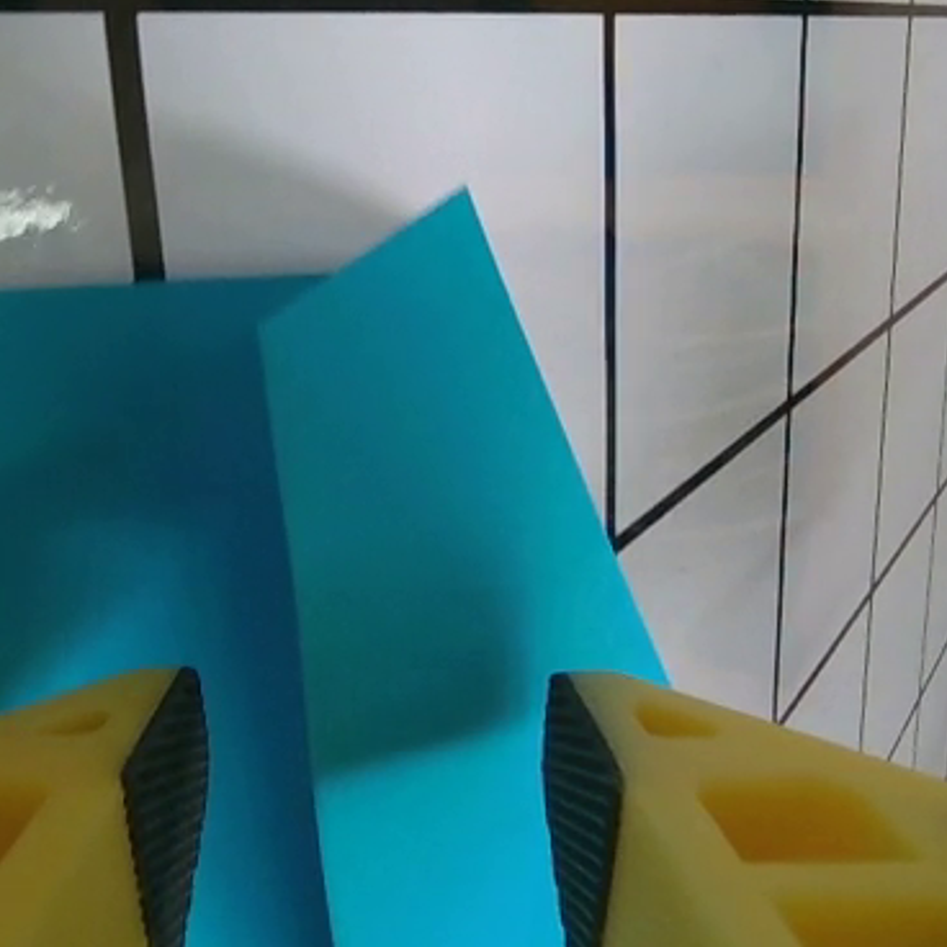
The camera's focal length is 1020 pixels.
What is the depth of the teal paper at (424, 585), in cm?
10.2
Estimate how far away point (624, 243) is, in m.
0.184
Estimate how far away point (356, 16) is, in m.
0.123
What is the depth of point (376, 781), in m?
0.100
